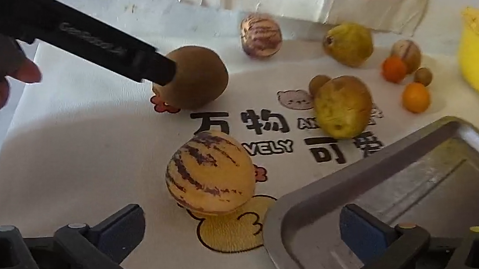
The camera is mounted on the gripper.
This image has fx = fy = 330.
Question: The striped yellow fruit at (211, 178) stays where it is. Does the metal tray at (446, 180) need to be moved left or right to reach it?
Answer: left

Question: Which horizontal direction in the frame leads the metal tray at (446, 180) to the brown kiwi-like fruit at (201, 79)?
Answer: left

Question: On the screen, to get to the brown kiwi-like fruit at (201, 79), which vertical direction does the metal tray at (446, 180) need to take?
Answer: up

